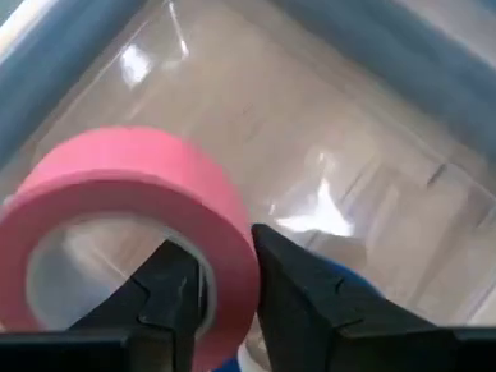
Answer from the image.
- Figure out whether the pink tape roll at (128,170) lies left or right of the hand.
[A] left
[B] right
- A
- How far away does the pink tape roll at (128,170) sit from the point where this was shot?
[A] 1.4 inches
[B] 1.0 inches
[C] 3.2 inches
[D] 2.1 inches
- C
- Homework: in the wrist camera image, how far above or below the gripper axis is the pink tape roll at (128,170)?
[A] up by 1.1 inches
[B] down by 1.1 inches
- A
